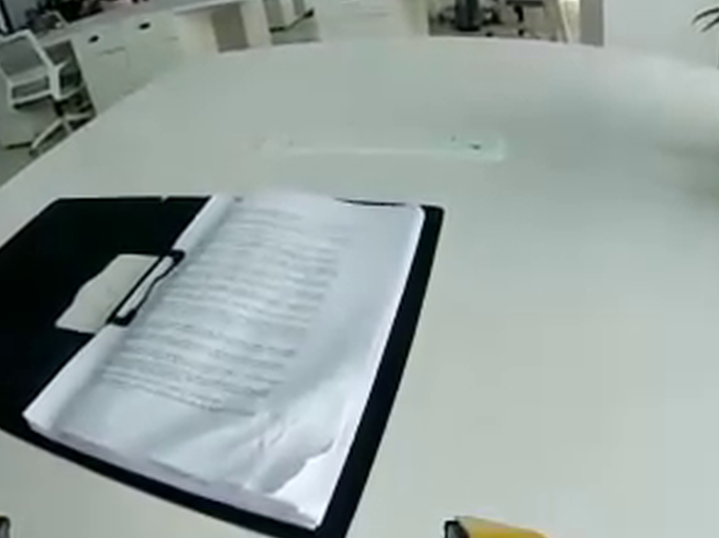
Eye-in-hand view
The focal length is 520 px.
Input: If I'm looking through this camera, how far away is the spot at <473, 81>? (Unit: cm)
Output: Approximately 76.2 centimetres
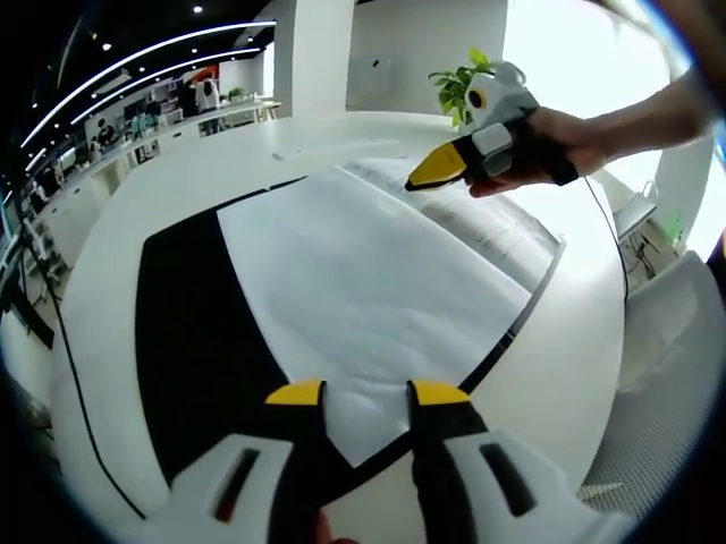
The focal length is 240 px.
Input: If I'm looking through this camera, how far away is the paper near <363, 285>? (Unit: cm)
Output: Approximately 17.5 centimetres
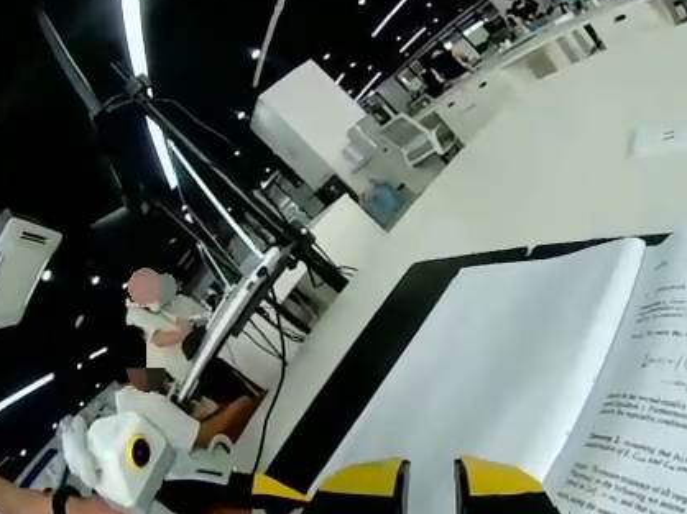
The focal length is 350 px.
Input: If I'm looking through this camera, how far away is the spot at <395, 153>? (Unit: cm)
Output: Approximately 344.7 centimetres
